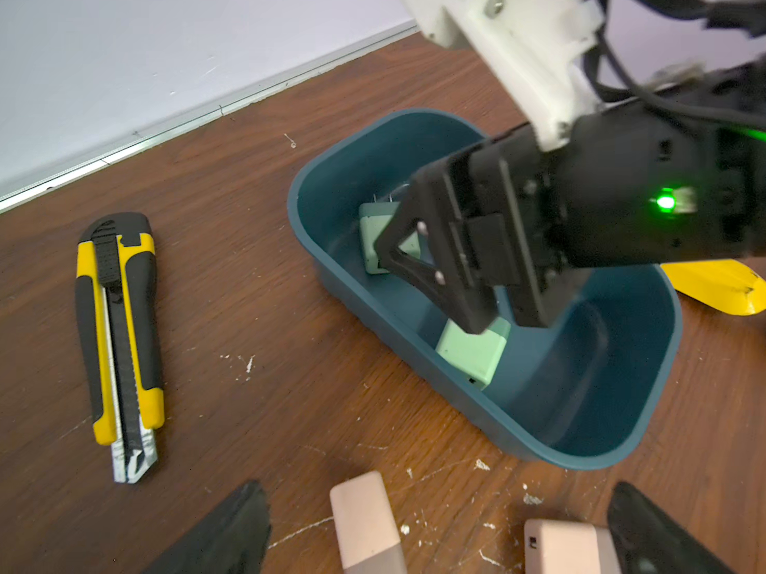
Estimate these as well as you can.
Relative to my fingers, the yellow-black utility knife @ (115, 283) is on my left.
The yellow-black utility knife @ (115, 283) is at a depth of two hundred fourteen millimetres.
